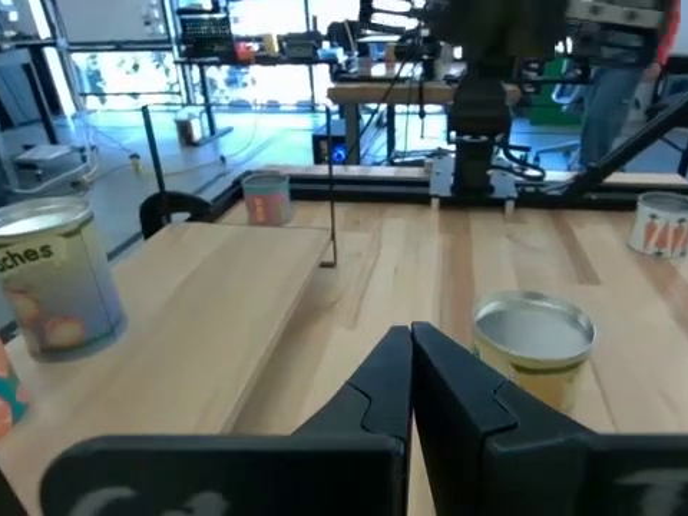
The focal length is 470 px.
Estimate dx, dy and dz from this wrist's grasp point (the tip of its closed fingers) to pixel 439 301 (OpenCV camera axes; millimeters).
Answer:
(79, 23, 343)

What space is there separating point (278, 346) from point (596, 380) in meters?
0.256

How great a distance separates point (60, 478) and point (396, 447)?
0.026m

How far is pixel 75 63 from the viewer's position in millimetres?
3883

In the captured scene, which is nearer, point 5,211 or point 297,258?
point 5,211

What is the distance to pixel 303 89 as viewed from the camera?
12.170ft

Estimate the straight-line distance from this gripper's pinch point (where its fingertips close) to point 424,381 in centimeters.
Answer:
2.5

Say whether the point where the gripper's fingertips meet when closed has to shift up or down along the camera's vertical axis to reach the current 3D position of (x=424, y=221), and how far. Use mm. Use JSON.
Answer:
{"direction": "up", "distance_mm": 70}

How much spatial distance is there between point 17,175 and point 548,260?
3831mm

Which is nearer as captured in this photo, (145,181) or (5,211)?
(5,211)

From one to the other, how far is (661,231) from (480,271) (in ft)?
0.688

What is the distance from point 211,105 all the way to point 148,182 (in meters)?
0.894

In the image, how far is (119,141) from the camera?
385.8 cm

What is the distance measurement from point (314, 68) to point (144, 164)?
5.038ft

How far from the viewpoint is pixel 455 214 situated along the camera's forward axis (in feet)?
2.116

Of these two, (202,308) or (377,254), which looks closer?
(202,308)

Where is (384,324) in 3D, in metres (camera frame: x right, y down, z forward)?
(0.038, 0.061, 0.422)

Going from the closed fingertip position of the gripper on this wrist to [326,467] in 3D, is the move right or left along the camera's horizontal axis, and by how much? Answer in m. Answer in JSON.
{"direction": "left", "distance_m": 0.016}

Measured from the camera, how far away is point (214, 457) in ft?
0.116

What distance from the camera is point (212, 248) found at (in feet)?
1.563

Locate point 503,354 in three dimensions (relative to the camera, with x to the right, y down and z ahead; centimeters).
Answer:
(8.3, 5.0, 23.6)

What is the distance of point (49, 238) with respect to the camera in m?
0.293

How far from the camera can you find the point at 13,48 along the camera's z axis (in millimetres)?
3241

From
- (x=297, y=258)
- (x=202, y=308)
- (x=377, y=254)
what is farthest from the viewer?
(x=377, y=254)

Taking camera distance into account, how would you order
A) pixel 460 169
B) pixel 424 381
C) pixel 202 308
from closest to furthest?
1. pixel 424 381
2. pixel 202 308
3. pixel 460 169

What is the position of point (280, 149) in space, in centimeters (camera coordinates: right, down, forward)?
(-46.2, -79.2, 343.3)

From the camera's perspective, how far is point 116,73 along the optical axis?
12.779 ft
